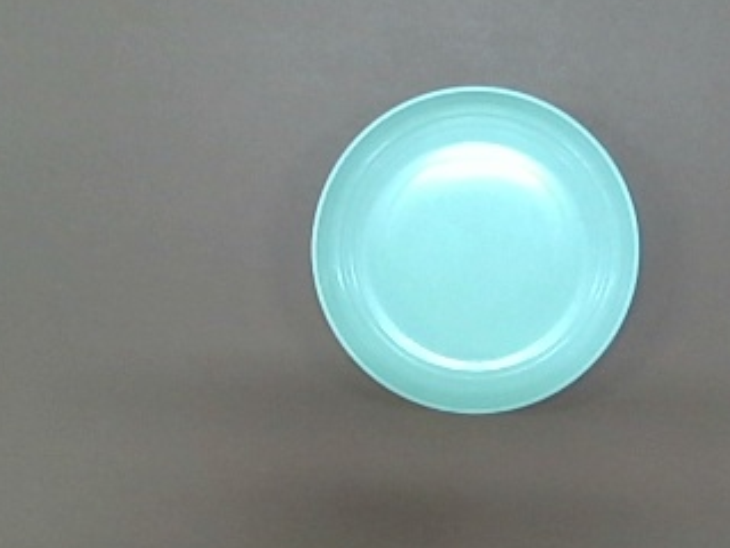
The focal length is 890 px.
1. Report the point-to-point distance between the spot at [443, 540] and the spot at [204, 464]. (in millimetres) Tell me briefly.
Somewhere around 167 millimetres.
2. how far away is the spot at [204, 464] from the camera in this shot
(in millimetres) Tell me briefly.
Somewhere near 590 millimetres.
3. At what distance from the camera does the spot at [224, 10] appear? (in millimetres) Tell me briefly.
I'd say 564 millimetres.
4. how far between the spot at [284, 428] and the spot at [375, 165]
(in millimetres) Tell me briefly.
It comes to 181 millimetres.
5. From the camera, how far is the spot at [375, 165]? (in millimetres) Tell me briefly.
The depth is 549 millimetres.
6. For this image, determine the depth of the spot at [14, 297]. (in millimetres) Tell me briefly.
Close to 596 millimetres.
